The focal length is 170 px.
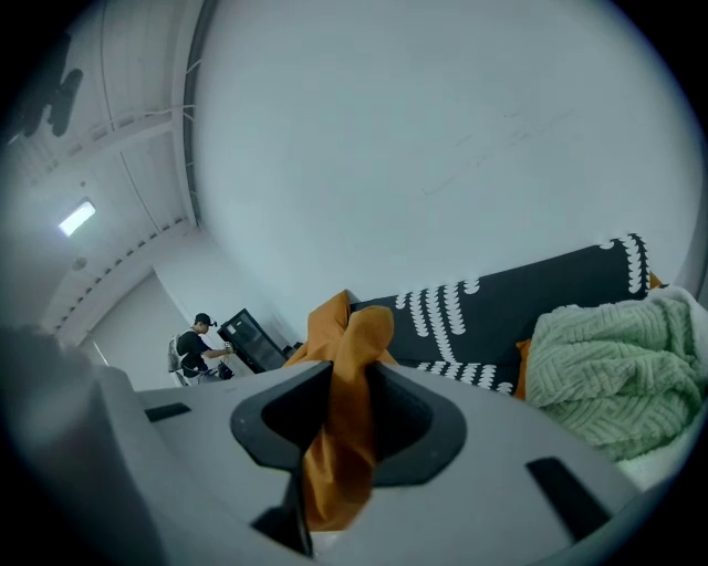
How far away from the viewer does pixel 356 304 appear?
2.789 feet

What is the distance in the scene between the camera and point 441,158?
12.52 inches

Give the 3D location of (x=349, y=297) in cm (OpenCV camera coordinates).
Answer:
(-2.9, 8.9, 89.3)

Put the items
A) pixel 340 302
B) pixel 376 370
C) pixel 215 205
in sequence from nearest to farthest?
pixel 376 370 < pixel 340 302 < pixel 215 205

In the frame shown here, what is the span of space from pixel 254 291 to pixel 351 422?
8.750 feet

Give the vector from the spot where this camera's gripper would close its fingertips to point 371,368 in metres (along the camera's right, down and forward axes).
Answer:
(0.018, 0.002, -0.008)

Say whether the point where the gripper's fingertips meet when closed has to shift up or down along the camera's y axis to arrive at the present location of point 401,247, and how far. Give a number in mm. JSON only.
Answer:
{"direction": "up", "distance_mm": 166}

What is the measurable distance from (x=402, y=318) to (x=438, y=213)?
392 millimetres

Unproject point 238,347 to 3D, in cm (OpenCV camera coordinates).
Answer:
(-137.8, 79.0, 168.7)

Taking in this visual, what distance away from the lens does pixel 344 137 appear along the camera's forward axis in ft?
1.336

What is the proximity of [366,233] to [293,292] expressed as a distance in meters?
0.964

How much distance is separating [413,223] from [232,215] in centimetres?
144.9

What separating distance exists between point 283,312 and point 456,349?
1874mm

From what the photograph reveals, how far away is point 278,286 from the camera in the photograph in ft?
4.884

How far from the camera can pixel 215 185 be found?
108.9cm

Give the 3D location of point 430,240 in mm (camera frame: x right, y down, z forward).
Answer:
(224, -120, 461)

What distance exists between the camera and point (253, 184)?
31.03 inches

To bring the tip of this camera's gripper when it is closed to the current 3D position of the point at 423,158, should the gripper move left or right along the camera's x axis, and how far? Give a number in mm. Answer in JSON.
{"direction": "right", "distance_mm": 176}

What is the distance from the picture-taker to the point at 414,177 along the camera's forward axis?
15.07 inches

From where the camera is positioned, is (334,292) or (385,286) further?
(334,292)

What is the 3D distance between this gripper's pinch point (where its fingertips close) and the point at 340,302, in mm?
728

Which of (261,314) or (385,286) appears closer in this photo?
(385,286)

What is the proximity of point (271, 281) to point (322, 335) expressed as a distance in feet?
3.214

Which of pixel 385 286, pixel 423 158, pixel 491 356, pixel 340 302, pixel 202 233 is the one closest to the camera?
pixel 423 158

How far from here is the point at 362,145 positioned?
0.399 meters

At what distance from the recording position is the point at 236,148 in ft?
2.266

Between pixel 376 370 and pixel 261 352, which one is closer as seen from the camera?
pixel 376 370
